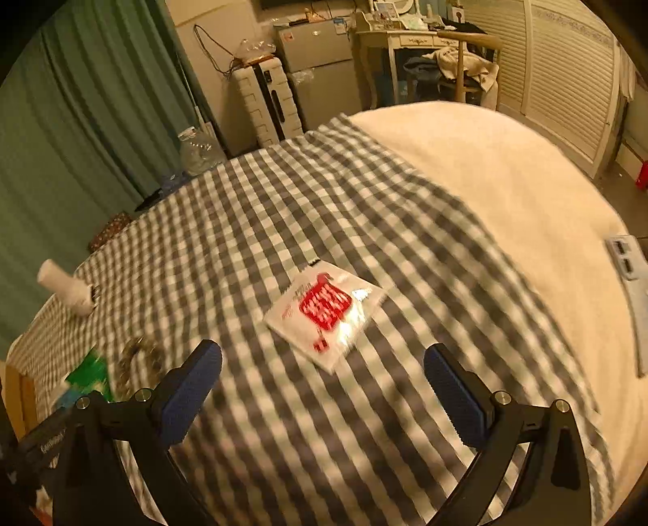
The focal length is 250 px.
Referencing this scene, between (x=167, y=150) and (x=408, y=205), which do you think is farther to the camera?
(x=167, y=150)

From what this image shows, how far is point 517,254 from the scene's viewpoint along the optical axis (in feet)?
0.509

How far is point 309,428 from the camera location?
0.130m

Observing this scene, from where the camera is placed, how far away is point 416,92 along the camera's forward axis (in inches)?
48.78

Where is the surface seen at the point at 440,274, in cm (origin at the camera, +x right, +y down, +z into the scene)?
(8.2, 0.2, 16.1)

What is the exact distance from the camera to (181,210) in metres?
0.257

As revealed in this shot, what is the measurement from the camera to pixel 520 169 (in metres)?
0.200

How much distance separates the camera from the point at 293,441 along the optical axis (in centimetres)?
12.7

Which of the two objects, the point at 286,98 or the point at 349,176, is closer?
the point at 349,176

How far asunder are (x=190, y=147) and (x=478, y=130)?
131.6 cm

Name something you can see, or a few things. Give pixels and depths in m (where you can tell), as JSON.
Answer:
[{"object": "phone", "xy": [632, 291]}, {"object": "red-and-white sachet", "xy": [324, 312], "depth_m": 0.164}]

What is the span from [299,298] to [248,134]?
179.4 cm

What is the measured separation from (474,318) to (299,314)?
0.382ft

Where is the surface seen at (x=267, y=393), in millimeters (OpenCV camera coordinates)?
(-36, 79, 144)

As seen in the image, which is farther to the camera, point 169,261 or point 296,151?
point 296,151

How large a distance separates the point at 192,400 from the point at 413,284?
148mm

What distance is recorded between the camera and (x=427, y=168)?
22.2 cm

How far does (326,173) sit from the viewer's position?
0.240 metres
